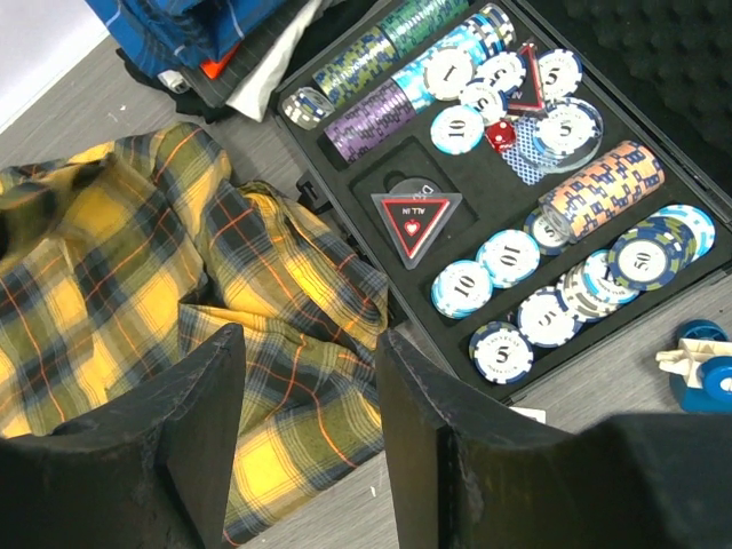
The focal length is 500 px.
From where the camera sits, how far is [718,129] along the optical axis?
33.4 centimetres

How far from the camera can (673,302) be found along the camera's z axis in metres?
0.34

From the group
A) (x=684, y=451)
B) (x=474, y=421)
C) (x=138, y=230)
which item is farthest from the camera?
(x=138, y=230)

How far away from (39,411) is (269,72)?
429 mm

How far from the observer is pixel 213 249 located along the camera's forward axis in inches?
16.21

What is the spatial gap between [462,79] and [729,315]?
0.26 meters

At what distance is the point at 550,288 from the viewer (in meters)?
0.36

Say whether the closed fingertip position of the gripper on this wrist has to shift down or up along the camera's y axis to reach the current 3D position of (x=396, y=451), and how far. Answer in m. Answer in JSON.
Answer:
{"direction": "down", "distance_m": 0.019}

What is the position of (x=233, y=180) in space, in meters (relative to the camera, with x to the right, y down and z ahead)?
(-0.135, -0.096, 0.494)

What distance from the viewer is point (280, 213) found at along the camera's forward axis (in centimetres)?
41.9

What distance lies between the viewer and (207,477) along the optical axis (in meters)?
0.09

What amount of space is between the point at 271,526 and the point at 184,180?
1.084 ft

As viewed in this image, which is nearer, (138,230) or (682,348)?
(682,348)

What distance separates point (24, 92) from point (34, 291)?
27.9 cm

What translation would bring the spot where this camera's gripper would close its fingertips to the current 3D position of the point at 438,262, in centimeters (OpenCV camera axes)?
(7.1, -2.9, 23.4)

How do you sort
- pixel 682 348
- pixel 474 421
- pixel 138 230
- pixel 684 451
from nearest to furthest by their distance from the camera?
pixel 684 451
pixel 474 421
pixel 682 348
pixel 138 230

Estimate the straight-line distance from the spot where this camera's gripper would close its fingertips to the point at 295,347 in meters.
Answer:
0.25

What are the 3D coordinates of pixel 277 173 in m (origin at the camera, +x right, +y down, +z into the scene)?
(-0.089, -0.101, 0.488)

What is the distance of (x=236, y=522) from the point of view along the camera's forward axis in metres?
0.41

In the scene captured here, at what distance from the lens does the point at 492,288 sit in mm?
380

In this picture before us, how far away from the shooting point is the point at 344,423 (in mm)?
371

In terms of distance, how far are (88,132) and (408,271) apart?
43.9 cm

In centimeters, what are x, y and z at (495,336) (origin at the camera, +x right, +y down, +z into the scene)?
(9.3, 4.5, 36.7)

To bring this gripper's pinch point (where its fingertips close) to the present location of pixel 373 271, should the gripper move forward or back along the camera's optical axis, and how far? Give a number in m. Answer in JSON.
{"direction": "forward", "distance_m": 0.218}

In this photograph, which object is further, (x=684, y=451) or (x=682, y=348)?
(x=682, y=348)

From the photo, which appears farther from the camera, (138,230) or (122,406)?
(138,230)

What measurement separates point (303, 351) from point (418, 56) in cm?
25.5
